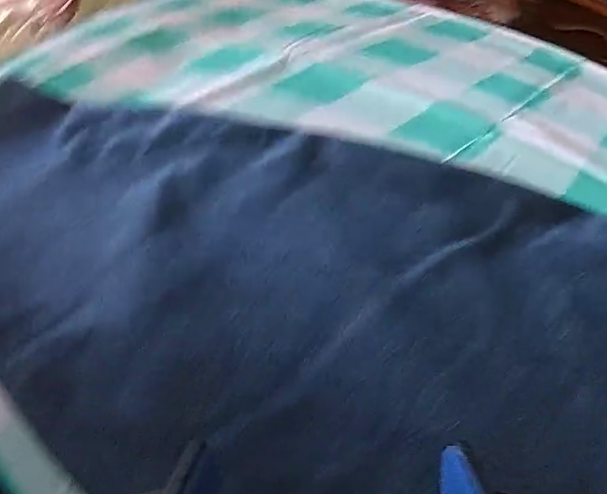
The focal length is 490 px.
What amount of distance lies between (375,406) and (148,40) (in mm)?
468

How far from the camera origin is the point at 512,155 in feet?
0.925

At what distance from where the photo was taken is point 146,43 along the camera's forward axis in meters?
0.470

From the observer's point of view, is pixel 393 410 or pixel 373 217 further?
pixel 373 217

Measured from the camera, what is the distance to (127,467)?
0.143m

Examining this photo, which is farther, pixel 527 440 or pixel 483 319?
pixel 483 319

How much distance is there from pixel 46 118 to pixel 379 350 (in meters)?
0.319

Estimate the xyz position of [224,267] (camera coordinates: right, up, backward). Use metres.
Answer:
(-0.033, -0.008, -0.204)

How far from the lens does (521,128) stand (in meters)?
0.310

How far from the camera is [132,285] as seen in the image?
0.201 metres

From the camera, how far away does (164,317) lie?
18.7 centimetres

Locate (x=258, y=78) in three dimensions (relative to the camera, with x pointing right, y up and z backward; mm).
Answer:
(-36, 136, -374)

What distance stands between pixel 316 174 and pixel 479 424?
0.482 ft

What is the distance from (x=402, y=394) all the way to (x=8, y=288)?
0.191 m

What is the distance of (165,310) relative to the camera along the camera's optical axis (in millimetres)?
190

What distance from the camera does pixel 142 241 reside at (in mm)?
222

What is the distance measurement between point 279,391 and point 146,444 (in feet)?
0.163

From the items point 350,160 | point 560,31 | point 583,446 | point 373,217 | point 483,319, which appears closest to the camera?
point 583,446

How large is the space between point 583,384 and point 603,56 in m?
1.001

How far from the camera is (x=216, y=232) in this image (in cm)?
22.1

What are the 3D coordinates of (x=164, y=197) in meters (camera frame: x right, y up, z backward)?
(-0.072, 0.027, -0.245)

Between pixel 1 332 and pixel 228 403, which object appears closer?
pixel 228 403

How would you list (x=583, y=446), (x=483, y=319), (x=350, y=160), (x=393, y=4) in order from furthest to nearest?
(x=393, y=4)
(x=350, y=160)
(x=483, y=319)
(x=583, y=446)
